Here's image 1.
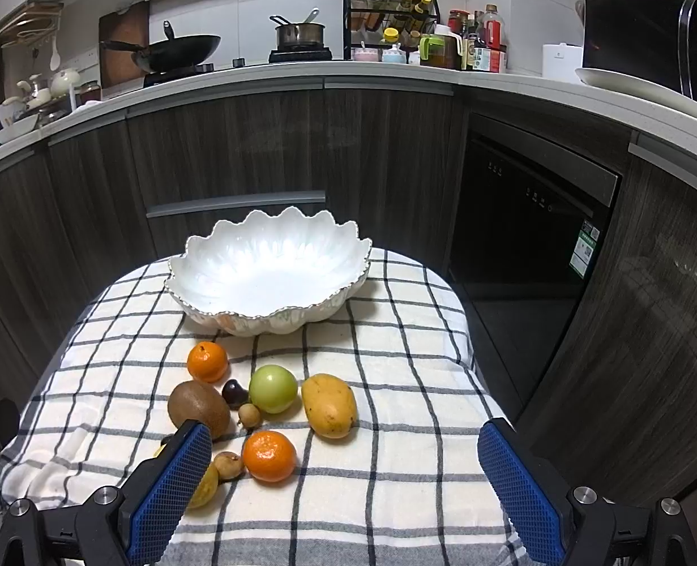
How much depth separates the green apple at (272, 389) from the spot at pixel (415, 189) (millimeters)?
Looks like 721 millimetres.

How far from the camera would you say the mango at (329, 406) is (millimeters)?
Depth: 298 millimetres.

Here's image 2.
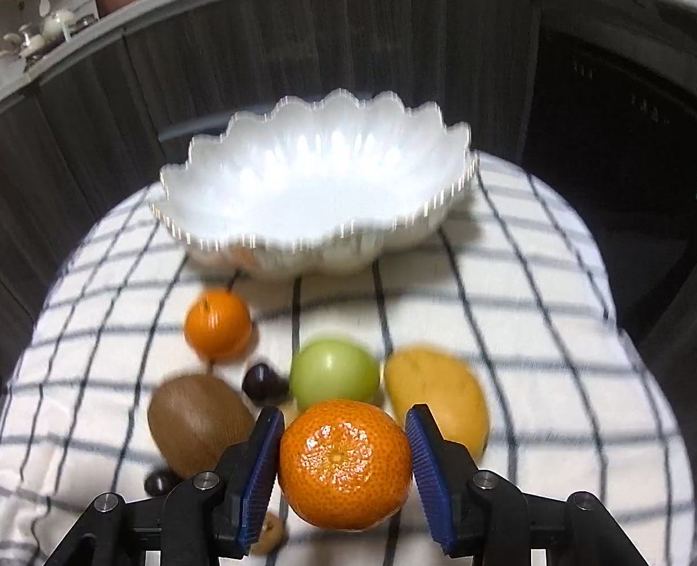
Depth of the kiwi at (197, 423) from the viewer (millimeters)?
The camera is 146 millimetres from the kiwi at (197, 423).

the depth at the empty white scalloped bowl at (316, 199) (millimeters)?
About 350 millimetres from the camera.

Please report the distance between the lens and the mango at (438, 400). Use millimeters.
Close to 157 millimetres.

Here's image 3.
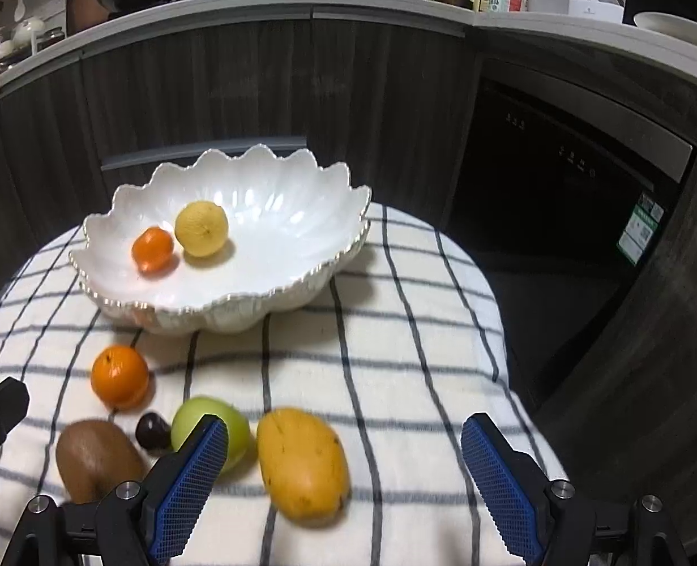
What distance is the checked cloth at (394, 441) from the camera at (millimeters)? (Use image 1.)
Close to 302 millimetres.

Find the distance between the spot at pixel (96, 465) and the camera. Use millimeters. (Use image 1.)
Maybe 250 millimetres.

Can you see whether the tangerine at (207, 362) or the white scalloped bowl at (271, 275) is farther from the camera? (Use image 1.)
the white scalloped bowl

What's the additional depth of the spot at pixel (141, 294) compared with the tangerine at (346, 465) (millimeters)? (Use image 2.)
The gap is 190 millimetres.

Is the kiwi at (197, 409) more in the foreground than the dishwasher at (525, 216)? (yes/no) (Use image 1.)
Yes.

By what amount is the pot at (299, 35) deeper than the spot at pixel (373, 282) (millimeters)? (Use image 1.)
Depth difference is 414 millimetres.

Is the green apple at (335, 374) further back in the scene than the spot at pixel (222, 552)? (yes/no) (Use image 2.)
Yes.

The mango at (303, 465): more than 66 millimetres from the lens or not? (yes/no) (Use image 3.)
Yes.

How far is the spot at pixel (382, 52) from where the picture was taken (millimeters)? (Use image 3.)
Estimated at 692 millimetres.

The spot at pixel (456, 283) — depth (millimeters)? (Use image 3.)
340 millimetres or so.

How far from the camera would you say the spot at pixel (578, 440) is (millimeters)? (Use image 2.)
The spot at pixel (578, 440) sits about 159 millimetres away.

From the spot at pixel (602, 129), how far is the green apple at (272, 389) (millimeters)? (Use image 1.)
My estimate is 557 millimetres.

